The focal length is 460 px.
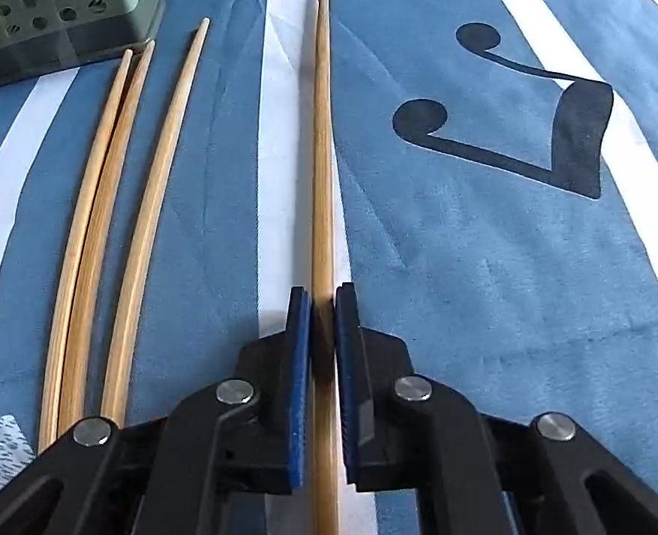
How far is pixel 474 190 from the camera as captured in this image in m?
0.151

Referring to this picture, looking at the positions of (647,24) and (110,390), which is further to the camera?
(647,24)

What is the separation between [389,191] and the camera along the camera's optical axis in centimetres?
15.3

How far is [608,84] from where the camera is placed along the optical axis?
6.88 inches

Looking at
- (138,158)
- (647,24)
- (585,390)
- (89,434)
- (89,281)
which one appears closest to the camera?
(89,434)

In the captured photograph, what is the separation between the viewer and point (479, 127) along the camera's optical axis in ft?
0.541

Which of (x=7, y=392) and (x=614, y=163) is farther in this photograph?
(x=614, y=163)

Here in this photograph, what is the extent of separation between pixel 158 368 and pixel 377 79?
0.461ft

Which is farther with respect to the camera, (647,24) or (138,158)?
(647,24)

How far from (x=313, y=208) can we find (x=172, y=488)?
0.354 feet

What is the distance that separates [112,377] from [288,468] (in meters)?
0.080

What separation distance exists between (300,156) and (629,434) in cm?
14.4

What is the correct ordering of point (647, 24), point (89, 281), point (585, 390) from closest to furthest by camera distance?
point (585, 390)
point (89, 281)
point (647, 24)

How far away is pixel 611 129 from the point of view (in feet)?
0.529

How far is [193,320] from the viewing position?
136 millimetres

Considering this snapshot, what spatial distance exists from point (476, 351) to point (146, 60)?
190 millimetres

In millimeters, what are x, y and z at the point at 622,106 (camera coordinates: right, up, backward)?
(132, 66, -168)

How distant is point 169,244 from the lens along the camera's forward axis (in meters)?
0.149

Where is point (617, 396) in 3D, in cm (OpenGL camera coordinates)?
(8.3, -4.2, -11.4)

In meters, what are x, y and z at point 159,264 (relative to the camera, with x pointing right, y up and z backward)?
(-0.055, 0.000, -0.145)

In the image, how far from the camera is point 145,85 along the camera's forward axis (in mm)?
190

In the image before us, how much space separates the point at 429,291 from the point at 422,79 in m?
0.098

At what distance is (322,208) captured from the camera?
0.485ft
